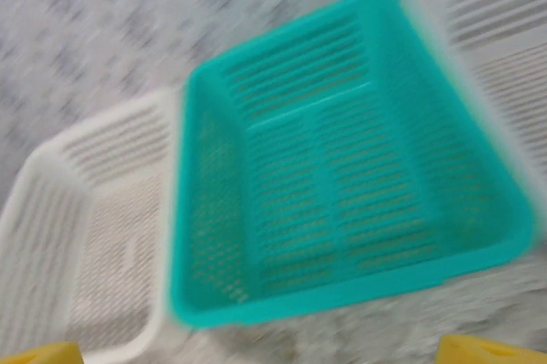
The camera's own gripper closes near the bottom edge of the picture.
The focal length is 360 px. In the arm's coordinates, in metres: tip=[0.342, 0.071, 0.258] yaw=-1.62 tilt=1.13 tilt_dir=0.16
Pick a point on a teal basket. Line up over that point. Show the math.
Teal basket: pixel (345, 183)
Where the gripper would land: below the picture
Gap right in the picture ≈ 0.012 m
Gap up in the picture ≈ 0.245 m
Picture right, in the arm's axes = (cos(yaw), sin(yaw)) = (cos(-1.62), sin(-1.62)) = (-0.049, -0.999)
Picture up, in the arm's axes = (-sin(yaw), cos(yaw)) = (0.999, -0.049)
Move = gap right × picture right + gap up × picture up = 0.012 × (-0.049, -0.999) + 0.245 × (0.999, -0.049) = (0.244, -0.024) m
Target = tip + move = (0.342, 0.071) + (0.244, -0.024) = (0.586, 0.047) m
Length of the move = √(0.244² + (-0.024)²) = 0.245 m
Lined up to begin with (within 0.02 m)? 0.245 ≥ 0.02, so no
